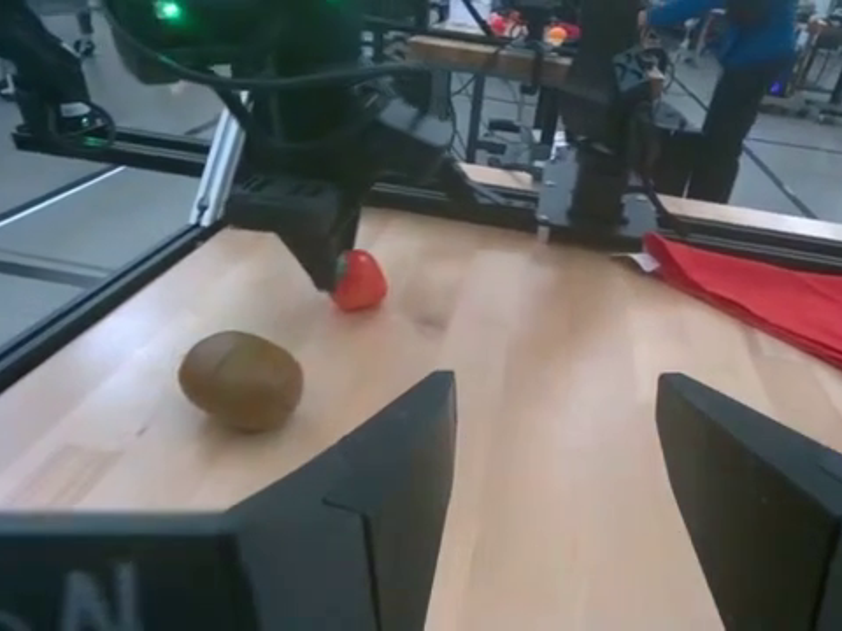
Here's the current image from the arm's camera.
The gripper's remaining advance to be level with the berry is 31.1 cm.
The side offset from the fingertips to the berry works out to 11.0 cm to the left.
